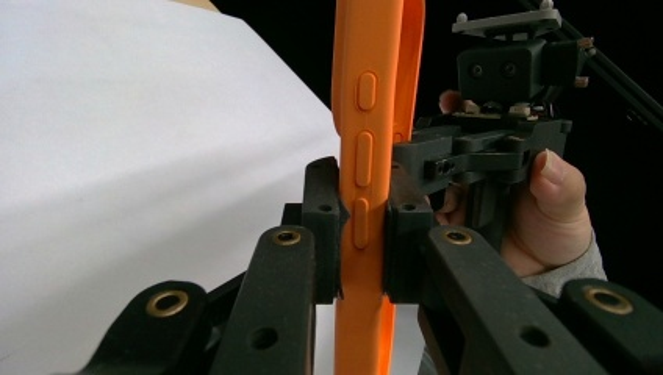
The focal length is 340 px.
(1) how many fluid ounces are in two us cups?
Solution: there are 16 us fluid ounces in two us cups.
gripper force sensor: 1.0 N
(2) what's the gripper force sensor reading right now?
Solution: the gripper force sensor reads 1.0 N.
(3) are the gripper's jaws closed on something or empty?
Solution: they're closed on a slim upright item.
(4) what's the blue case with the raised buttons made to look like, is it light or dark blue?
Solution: neither, it's orange
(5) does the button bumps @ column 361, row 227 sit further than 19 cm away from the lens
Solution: no
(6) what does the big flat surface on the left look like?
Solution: plain and white, with soft shadows
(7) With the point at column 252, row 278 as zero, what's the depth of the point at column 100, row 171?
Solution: 16.6 cm.
